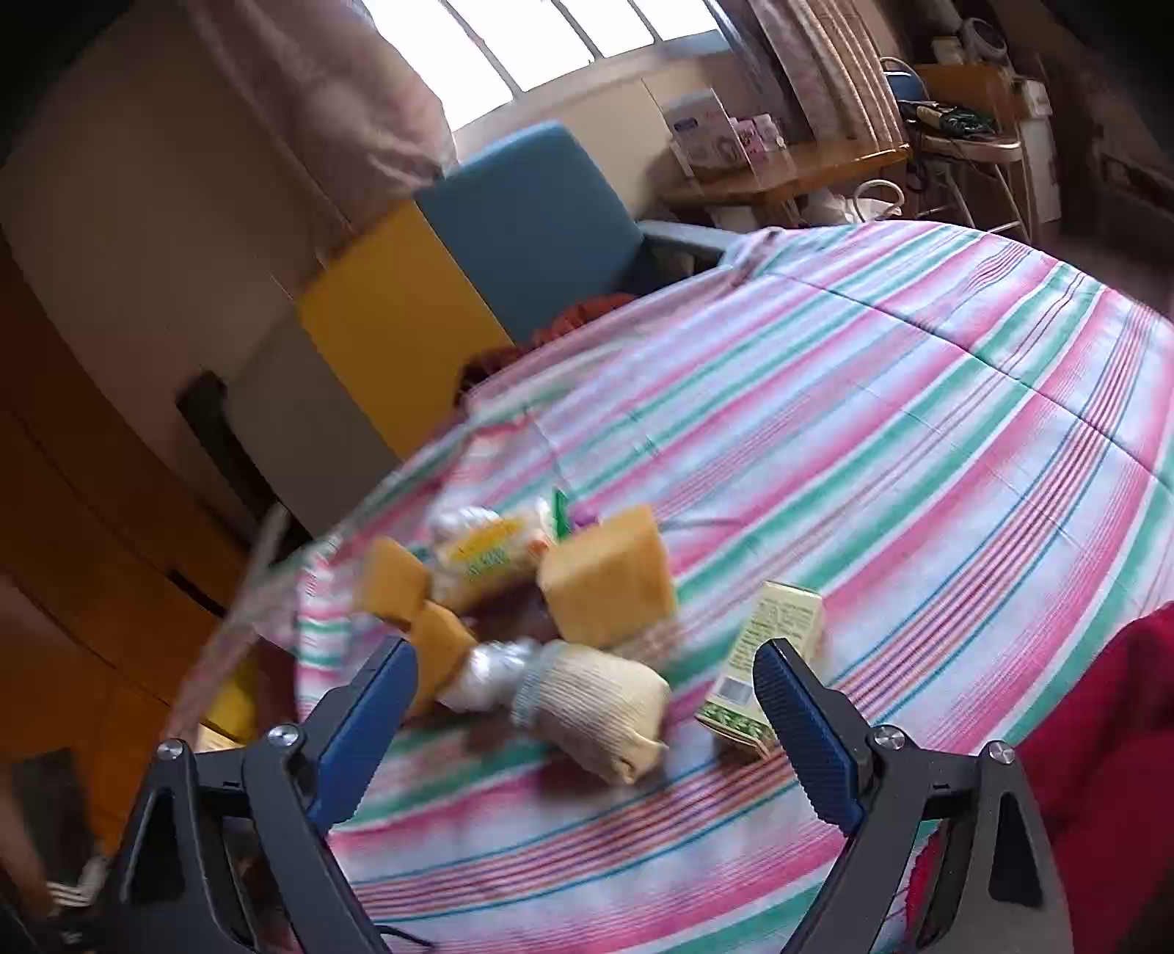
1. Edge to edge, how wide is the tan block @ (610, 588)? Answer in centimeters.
7 cm
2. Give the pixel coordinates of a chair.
(470, 272)
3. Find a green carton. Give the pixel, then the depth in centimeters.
(768, 619), 18 cm
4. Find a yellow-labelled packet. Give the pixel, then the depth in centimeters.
(485, 555), 28 cm
